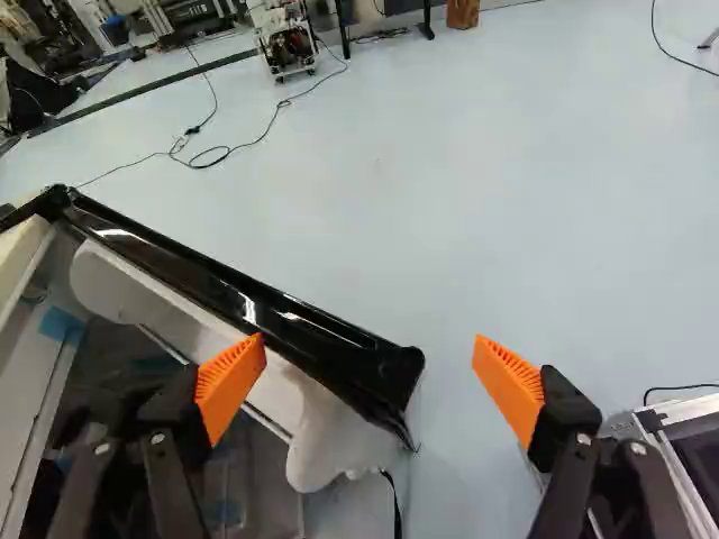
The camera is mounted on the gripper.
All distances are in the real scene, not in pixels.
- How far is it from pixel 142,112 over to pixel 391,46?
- ~2.73m
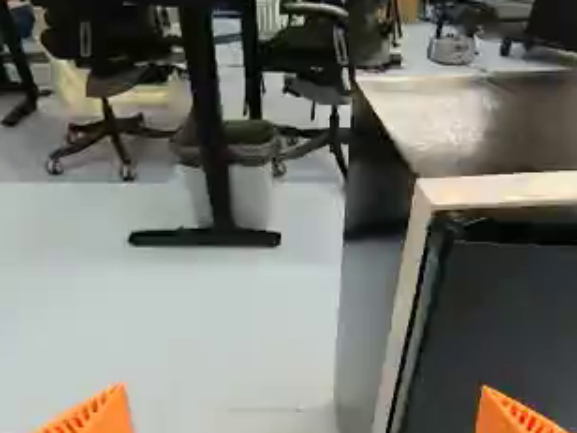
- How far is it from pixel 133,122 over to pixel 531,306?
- ~2.45m
